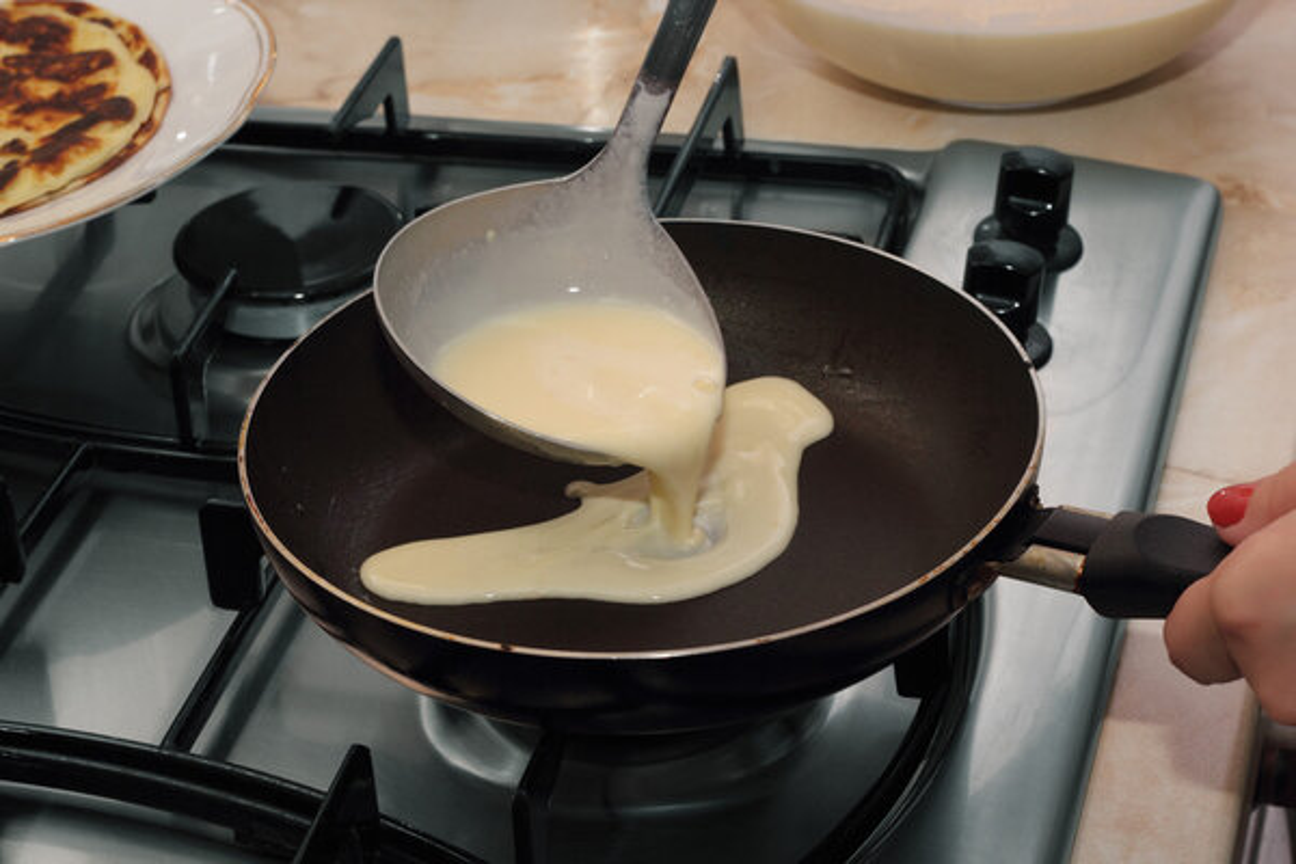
- How wide should I open the fingers to get around the pan handle near <1117, 558>?
- 28 mm
- How far would I have to move to get from the frying pan near <767, 627> to the gas burner near <631, 757> in a straight line?
- 60 mm
- Please compute the straight-line distance between the pan handle near <1117, 558> and the stove knob near <1011, 290>.
- 211 mm
- Which would be longer on a tape measure, the pale yellow batter near <629, 525> or the pan rim near <659, 653>?
- the pan rim
- How long is the gas burner near <631, 757> please?
- 110 mm
- The stove knob near <1011, 290>, length end to end?
- 47 mm
